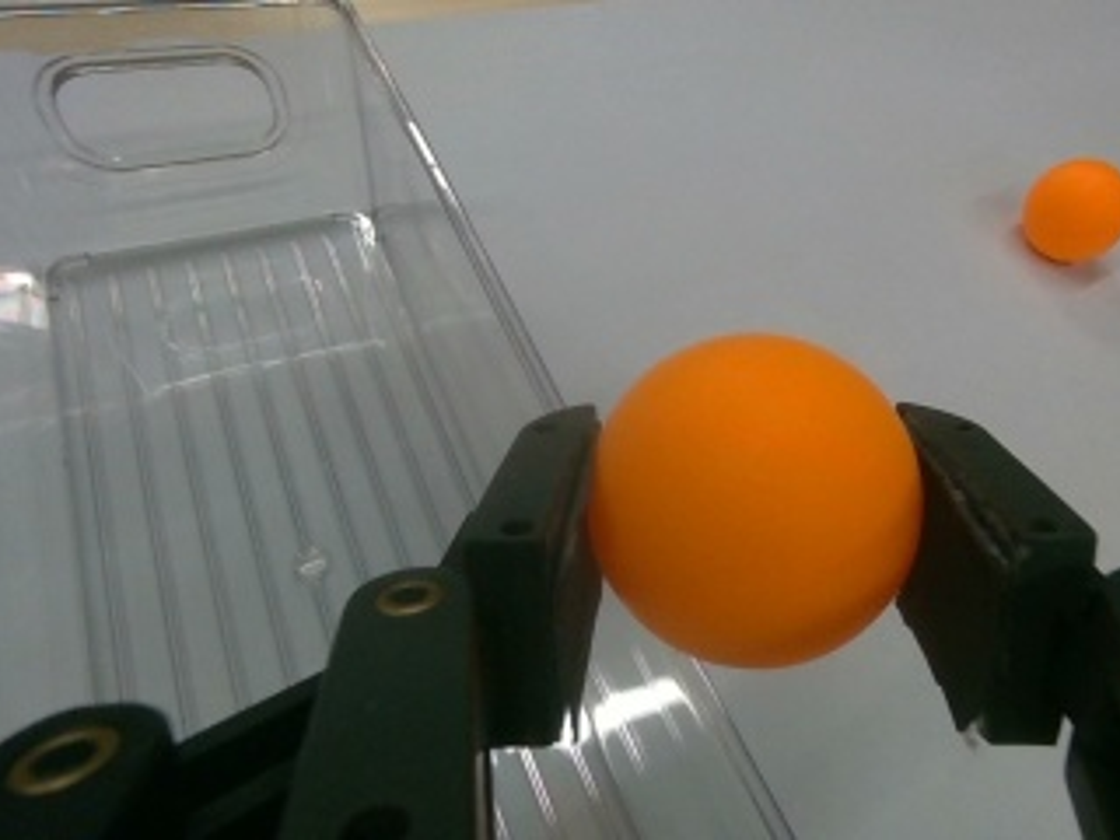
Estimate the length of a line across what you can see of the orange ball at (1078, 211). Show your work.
Real span ~ 3.7 cm
Opposite edges: (1078, 162), (1078, 260)
Span in the image = 260 - 162 = 98 px
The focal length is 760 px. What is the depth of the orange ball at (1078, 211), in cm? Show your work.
Depth = focal length * real span / span in the image = 760 * 3.7 / 98 = 28.7 cm
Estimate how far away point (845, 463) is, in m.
0.066
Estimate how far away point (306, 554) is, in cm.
18.3
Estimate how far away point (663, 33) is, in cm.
35.5
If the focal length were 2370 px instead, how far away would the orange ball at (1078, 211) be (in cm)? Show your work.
Depth = focal length * real span / span in the image = 2370 * 3.7 / 98 = 89.5 cm
